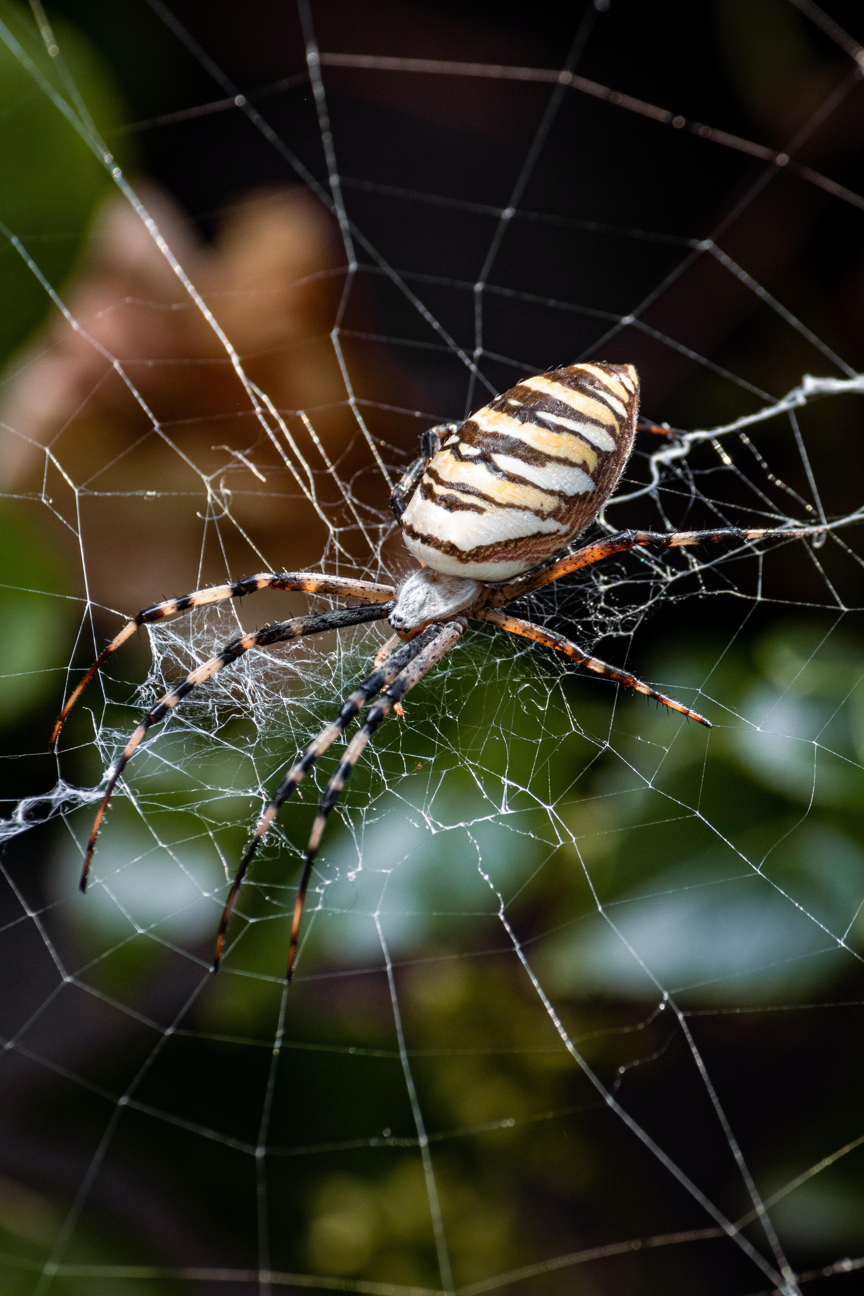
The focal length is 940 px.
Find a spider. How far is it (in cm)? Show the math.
Pixel: (461, 574)
Edges: (83, 875), (637, 403)
Span in the image = √((637 - 83)² + (875 - 403)²) = 728 px
Real span ≈ 3.5 cm
Distance = focal length × real span / span in the image = 940 × 3.5 / 728 = 4.5 cm
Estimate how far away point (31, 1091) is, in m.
0.045
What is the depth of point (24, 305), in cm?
4.9
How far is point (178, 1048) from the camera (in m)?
0.045
